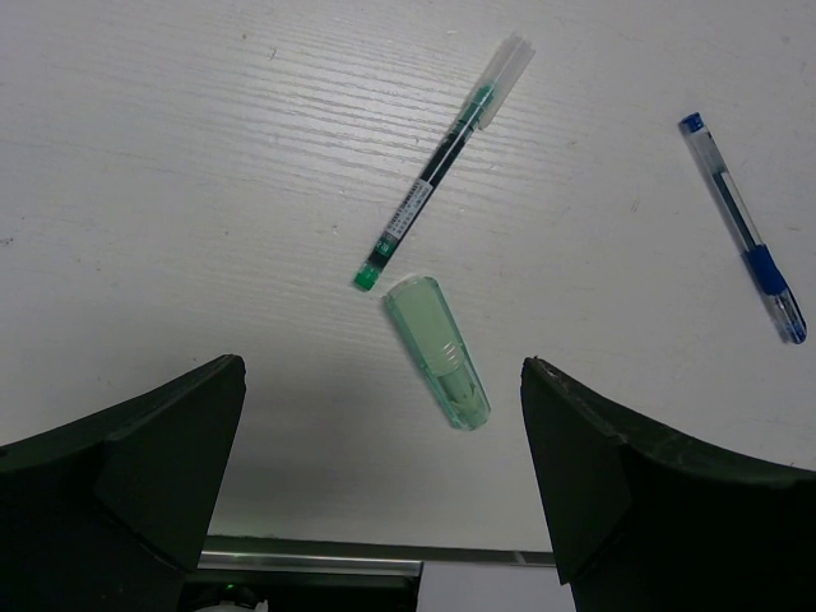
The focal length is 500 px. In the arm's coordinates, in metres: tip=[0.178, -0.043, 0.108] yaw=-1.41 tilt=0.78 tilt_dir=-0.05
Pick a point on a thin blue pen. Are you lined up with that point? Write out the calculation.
Thin blue pen: pixel (783, 306)
Where the gripper would land, going straight down: (347, 318)
Offset right in the picture ≈ 0.251 m
Offset up in the picture ≈ 0.003 m
Picture right, in the arm's axes = (cos(yaw), sin(yaw)) = (cos(-1.41), sin(-1.41)) = (0.160, -0.987)
Picture up, in the arm's axes = (-sin(yaw), cos(yaw)) = (0.987, 0.160)
Move = offset right × picture right + offset up × picture up = 0.251 × (0.160, -0.987) + 0.003 × (0.987, 0.160) = (0.043, -0.247) m
New position = tip + move = (0.178, -0.043) + (0.043, -0.247) = (0.221, -0.290) m
Length of the move = √(0.043² + (-0.247)²) = 0.251 m
Lined up (within 0.02 m)? 0.251 ≥ 0.02, so no
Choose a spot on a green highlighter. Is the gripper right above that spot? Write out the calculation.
Green highlighter: pixel (417, 309)
Where the gripper would land, going straight down: (347, 318)
Offset right in the picture ≈ 0.032 m
Offset up in the picture ≈ 0.006 m
Picture right, in the arm's axes = (cos(yaw), sin(yaw)) = (cos(-1.41), sin(-1.41)) = (0.160, -0.987)
Picture up, in the arm's axes = (-sin(yaw), cos(yaw)) = (0.987, 0.160)
Move = offset right × picture right + offset up × picture up = 0.032 × (0.160, -0.987) + 0.006 × (0.987, 0.160) = (0.011, -0.031) m
New position = tip + move = (0.178, -0.043) + (0.011, -0.031) = (0.189, -0.074) m
Length of the move = √(0.011² + (-0.031)²) = 0.033 m
Lined up (within 0.02 m)? 0.033 ≥ 0.02, so no
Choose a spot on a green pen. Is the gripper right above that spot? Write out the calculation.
Green pen: pixel (514, 54)
Where the gripper would land, going straight down: (347, 318)
Offset right in the picture ≈ 0.082 m
Offset up in the picture ≈ 0.129 m
Picture right, in the arm's axes = (cos(yaw), sin(yaw)) = (cos(-1.41), sin(-1.41)) = (0.160, -0.987)
Picture up, in the arm's axes = (-sin(yaw), cos(yaw)) = (0.987, 0.160)
Move = offset right × picture right + offset up × picture up = 0.082 × (0.160, -0.987) + 0.129 × (0.987, 0.160) = (0.140, -0.060) m
New position = tip + move = (0.178, -0.043) + (0.140, -0.060) = (0.318, -0.103) m
Length of the move = √(0.140² + (-0.060)²) = 0.152 m
Lined up (within 0.02 m)? 0.152 ≥ 0.02, so no
